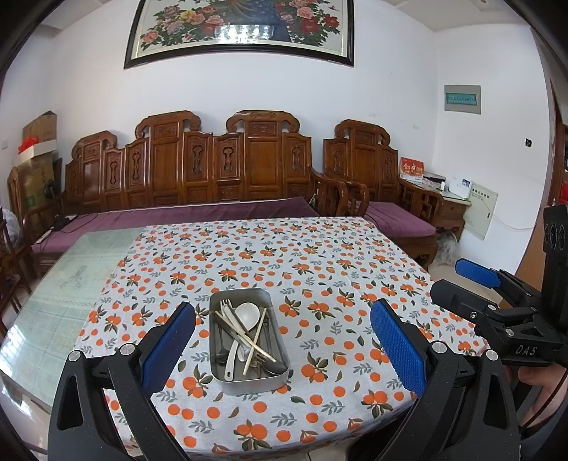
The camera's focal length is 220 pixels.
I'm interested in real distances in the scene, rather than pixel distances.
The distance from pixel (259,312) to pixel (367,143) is 1.63 metres.
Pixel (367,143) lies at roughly 1.56 metres from the camera.
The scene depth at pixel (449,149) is 1.51 metres.
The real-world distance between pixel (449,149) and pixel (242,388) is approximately 2.35 metres.
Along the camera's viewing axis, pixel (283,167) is 1.50 metres out.
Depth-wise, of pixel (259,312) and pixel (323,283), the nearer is pixel (259,312).
